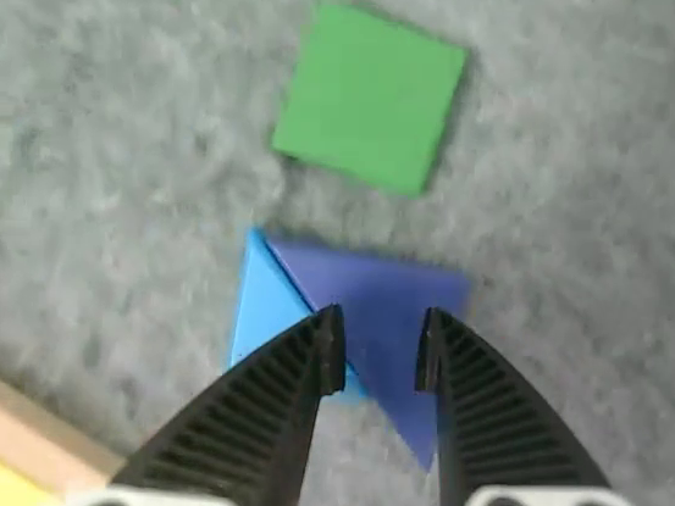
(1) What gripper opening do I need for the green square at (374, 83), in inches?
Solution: approximately 1.5 in
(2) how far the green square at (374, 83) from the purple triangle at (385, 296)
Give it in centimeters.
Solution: approximately 5.1 cm
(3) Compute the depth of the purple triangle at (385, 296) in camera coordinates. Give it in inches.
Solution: approximately 5.2 in
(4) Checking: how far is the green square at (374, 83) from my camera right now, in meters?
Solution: approximately 0.131 m
